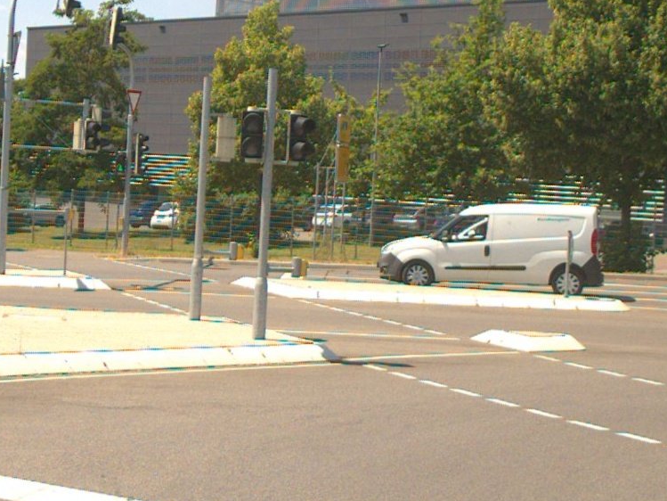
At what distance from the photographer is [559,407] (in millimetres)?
13989

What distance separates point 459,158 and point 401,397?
37359 millimetres

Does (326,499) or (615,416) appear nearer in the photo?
(326,499)

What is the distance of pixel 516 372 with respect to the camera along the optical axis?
1703 centimetres

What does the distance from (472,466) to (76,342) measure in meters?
6.64

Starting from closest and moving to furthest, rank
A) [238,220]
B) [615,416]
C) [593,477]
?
1. [593,477]
2. [615,416]
3. [238,220]

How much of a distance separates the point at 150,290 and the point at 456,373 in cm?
1147

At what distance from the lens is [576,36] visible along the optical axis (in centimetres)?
3848

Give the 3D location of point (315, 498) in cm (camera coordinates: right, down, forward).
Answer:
(-11, 133, 818)

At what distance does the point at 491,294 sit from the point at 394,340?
8.07 meters

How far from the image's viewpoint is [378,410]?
1265 centimetres

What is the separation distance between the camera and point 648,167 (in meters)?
39.4

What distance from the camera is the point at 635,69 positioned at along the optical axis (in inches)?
1497

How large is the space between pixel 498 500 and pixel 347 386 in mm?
6163

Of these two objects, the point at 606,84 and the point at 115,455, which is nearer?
the point at 115,455

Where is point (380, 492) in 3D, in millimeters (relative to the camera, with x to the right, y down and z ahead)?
(270, 1340, 8473)

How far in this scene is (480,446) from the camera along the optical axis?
10936 millimetres

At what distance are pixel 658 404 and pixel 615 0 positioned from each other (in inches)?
974

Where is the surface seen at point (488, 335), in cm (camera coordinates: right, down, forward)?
(220, 116, 2107)

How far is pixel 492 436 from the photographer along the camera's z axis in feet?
37.7

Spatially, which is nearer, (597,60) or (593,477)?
(593,477)

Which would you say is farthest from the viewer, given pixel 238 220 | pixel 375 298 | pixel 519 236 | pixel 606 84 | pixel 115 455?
pixel 238 220

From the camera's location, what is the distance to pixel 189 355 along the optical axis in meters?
15.5
